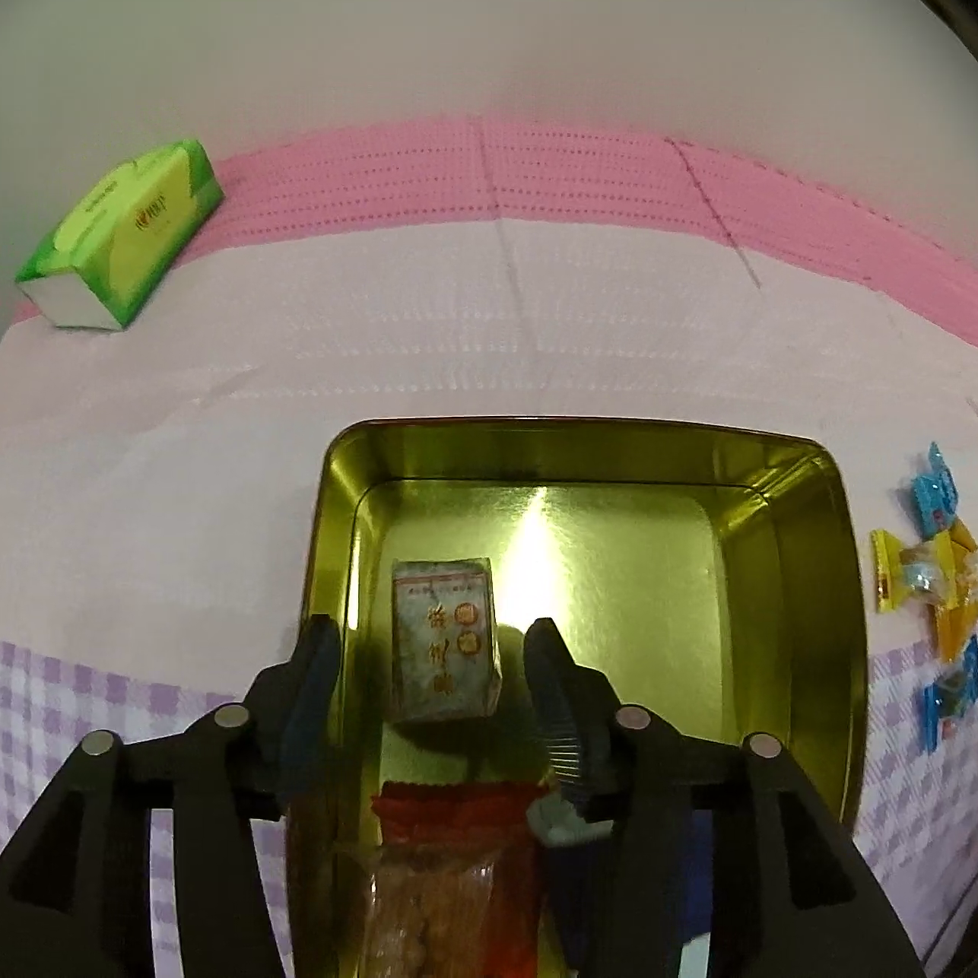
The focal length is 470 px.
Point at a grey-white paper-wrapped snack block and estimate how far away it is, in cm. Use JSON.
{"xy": [445, 644], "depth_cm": 13.7}
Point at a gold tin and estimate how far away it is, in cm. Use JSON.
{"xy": [801, 553], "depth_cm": 14.0}
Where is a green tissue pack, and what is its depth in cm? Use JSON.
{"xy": [124, 233], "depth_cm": 20.5}
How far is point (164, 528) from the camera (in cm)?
18.6
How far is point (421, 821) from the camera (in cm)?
12.5
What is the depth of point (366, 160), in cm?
27.2
